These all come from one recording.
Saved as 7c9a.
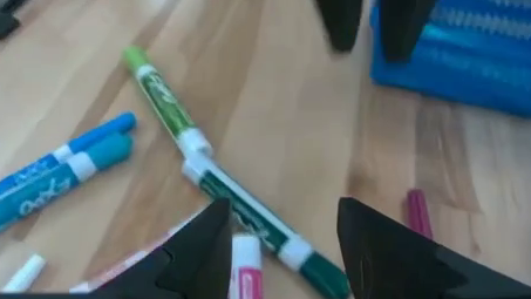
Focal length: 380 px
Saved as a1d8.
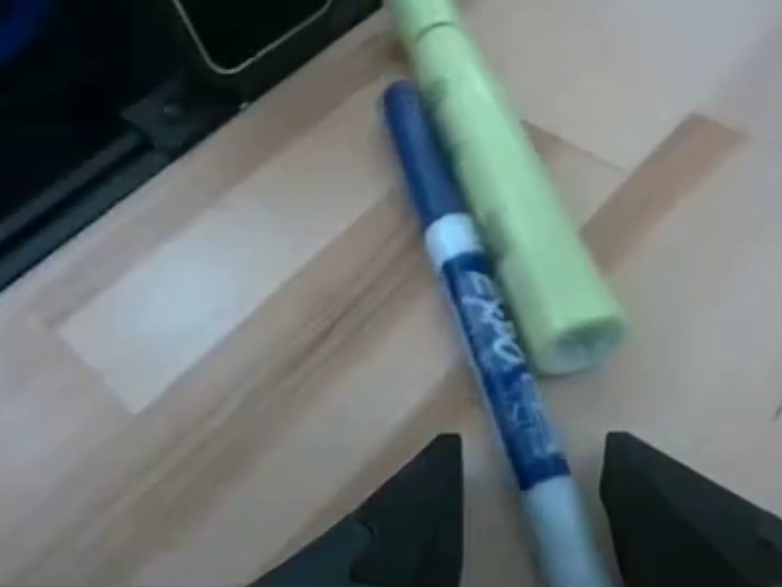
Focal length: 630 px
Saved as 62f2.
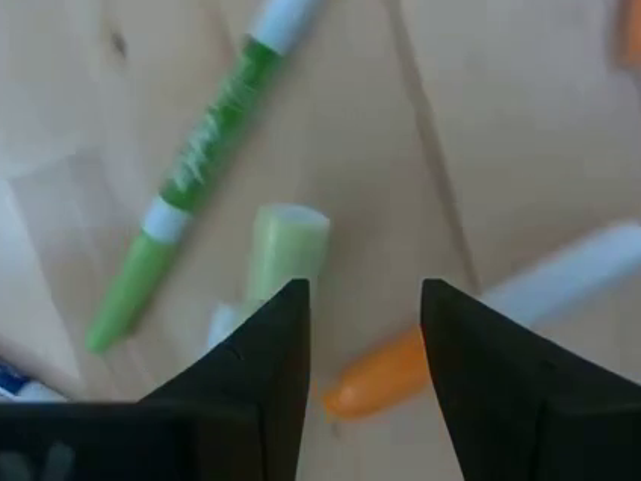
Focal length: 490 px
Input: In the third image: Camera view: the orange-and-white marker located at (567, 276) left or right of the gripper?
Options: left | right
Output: right
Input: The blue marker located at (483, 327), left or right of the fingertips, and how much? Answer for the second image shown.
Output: Left: 0.9cm.
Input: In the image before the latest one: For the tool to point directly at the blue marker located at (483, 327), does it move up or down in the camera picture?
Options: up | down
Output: up
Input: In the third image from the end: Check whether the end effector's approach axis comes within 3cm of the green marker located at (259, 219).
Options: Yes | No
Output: No
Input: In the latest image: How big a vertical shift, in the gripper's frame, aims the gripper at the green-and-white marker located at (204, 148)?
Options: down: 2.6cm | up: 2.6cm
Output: up: 2.6cm
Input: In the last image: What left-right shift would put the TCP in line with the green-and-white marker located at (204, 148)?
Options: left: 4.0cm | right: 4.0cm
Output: left: 4.0cm
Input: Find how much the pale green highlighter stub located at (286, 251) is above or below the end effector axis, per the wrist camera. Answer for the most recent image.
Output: Up: 0.2cm.
